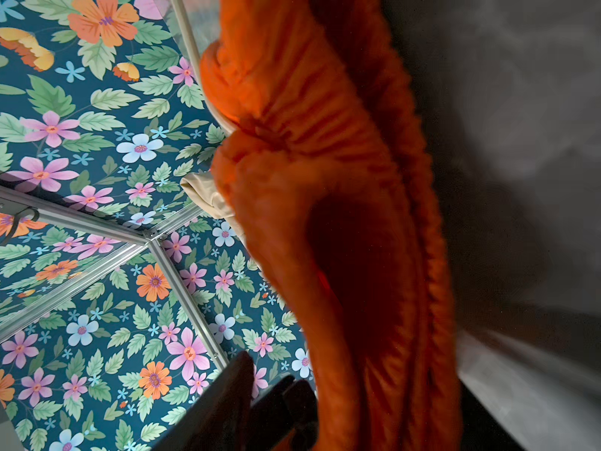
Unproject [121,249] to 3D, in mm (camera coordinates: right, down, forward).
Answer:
(-579, 73, 930)

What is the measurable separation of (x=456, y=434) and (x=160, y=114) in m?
0.671

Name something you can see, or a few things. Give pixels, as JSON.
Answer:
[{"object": "waistband", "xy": [348, 234]}]

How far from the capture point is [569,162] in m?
0.030

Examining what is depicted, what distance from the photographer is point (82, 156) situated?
57.2 centimetres

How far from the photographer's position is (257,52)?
5.4 centimetres

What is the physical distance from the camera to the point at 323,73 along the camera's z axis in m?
0.050

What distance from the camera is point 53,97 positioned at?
1.493 feet

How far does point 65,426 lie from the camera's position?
867mm

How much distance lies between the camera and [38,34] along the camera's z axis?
381mm

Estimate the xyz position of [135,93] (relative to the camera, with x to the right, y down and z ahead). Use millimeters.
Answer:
(-301, -233, 512)

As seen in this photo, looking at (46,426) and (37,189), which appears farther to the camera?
(46,426)

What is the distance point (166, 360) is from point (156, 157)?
0.610m

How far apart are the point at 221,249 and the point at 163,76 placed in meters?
0.571

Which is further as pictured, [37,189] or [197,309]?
[197,309]

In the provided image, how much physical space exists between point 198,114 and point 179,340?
2.222 ft

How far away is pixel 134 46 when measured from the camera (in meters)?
0.443

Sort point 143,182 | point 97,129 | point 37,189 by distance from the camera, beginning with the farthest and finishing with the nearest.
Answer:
1. point 143,182
2. point 37,189
3. point 97,129
